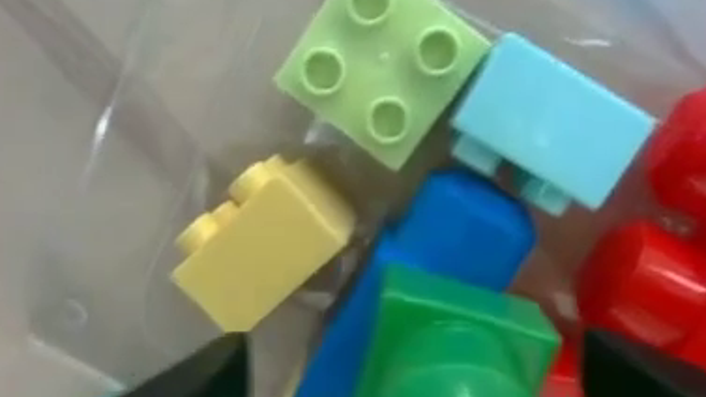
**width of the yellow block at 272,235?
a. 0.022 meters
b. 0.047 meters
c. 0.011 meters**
a

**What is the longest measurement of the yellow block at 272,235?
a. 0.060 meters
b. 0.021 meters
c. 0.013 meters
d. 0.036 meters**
d

